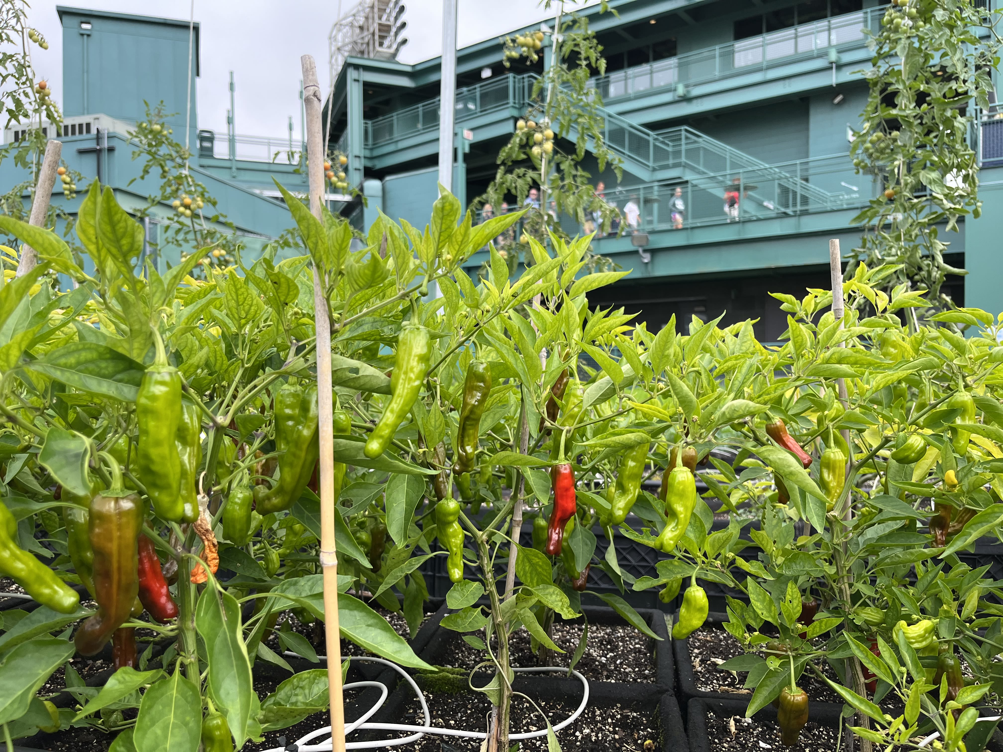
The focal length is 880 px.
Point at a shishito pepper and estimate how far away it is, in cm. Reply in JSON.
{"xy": [111, 560], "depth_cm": 55.6}
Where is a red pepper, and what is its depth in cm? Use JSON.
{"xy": [560, 506], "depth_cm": 76.0}
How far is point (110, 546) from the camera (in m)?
0.56
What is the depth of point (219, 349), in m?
0.72
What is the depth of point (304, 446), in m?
0.63
